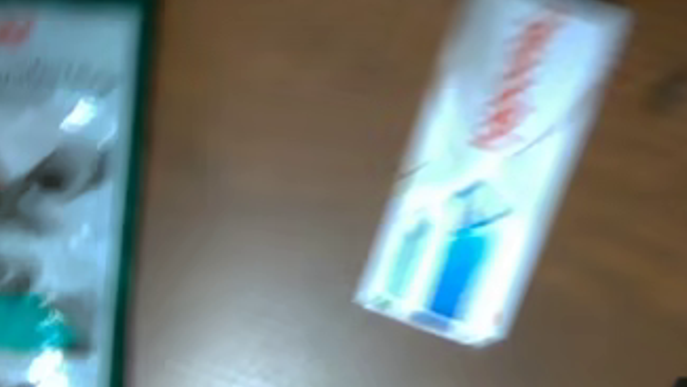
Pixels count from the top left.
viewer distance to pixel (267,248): 27.6 centimetres
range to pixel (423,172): 24.3 centimetres
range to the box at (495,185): 24.0 centimetres
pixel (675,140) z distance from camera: 25.3 centimetres
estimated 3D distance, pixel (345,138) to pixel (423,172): 4.0 centimetres
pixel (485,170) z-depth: 23.9 centimetres
